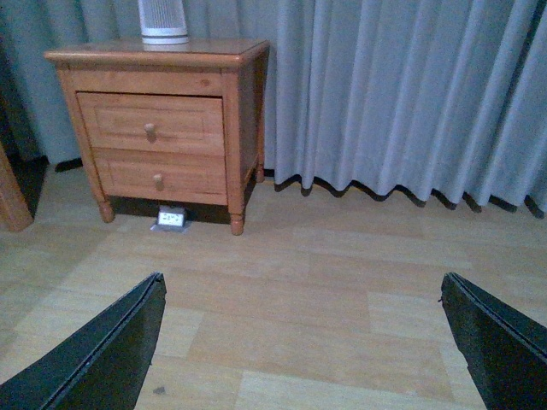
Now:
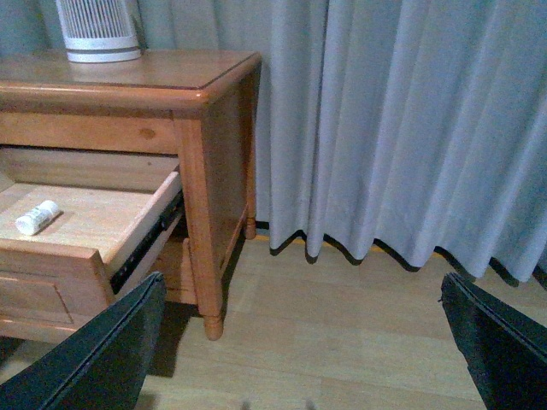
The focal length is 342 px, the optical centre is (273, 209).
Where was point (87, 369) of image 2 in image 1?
on the gripper
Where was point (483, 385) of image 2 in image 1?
on the gripper
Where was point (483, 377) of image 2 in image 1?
on the gripper
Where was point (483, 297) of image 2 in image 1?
on the gripper
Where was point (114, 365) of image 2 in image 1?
on the gripper
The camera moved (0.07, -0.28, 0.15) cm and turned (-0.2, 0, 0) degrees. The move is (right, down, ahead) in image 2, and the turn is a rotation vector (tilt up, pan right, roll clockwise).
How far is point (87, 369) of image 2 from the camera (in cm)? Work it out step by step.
Match in image 1: it moves with the camera, so can't triangulate
Depth by eye ≈ 6.5 cm
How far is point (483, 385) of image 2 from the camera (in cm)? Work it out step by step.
Match in image 1: it moves with the camera, so can't triangulate
Depth by eye ≈ 8.4 cm
